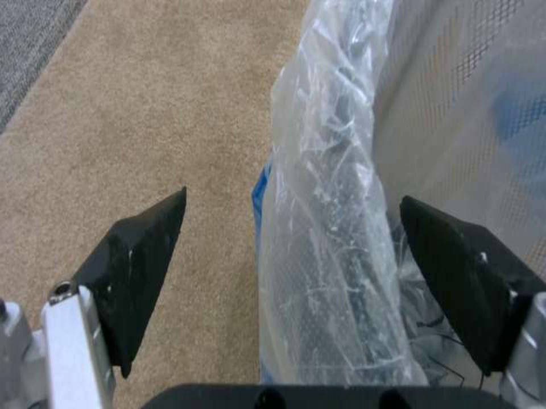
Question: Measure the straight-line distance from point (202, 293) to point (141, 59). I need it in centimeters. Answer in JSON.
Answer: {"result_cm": 27.5}

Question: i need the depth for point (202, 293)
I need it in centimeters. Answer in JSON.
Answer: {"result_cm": 31.0}

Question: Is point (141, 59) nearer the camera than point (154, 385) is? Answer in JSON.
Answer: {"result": false}

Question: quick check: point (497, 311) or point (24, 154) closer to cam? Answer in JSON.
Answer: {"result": "point (497, 311)"}

